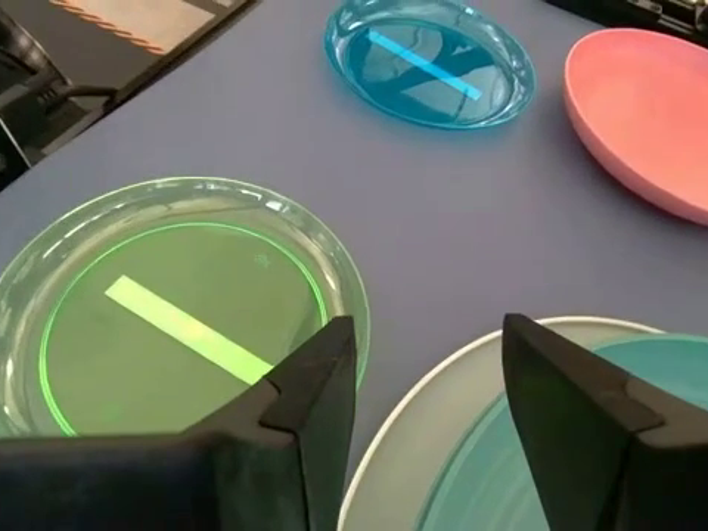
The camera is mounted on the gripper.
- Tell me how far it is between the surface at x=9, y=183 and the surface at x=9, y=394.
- 0.099 m
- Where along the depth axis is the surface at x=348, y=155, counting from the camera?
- 0.292 m
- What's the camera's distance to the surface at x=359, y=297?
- 0.236 m
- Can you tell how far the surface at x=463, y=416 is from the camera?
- 0.198 m
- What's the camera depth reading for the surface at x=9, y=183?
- 0.228 m
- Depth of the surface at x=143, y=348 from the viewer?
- 0.208 m
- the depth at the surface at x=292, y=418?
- 0.063 m
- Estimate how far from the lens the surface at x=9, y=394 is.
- 0.190 m
